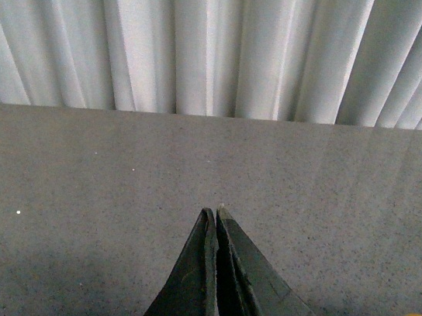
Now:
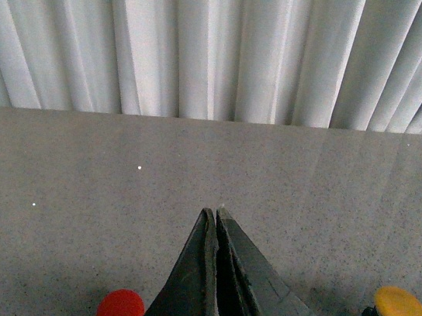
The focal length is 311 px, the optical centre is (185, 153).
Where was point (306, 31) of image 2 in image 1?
[311, 21]
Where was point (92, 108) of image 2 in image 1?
[84, 104]
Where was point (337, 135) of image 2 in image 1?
[344, 132]
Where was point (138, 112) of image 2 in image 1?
[132, 108]
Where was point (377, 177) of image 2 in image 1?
[388, 179]
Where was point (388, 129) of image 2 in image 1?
[398, 125]
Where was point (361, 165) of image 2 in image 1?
[370, 165]
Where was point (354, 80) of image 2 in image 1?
[362, 74]
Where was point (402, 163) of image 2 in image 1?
[414, 162]
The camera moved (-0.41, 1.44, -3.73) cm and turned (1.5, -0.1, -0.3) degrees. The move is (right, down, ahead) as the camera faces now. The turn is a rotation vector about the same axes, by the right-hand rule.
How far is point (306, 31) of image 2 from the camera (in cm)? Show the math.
Match in image 1: (311, 21)
Lens distortion: small
Corrected for the turn = (311, 21) rotated by (-1.5, 0.1, 0.3) degrees = (311, 31)
Parallax in x = 311 - 306 = 5 px, too small to triangulate
Depth ≈ 60.8 cm
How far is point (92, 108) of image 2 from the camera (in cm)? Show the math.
Match in image 1: (84, 104)
Lens distortion: small
Corrected for the turn = (84, 104) rotated by (-1.5, 0.1, 0.3) degrees = (85, 112)
Parallax in x = 85 - 92 = -7 px, too small to triangulate
Depth ≈ 73.9 cm
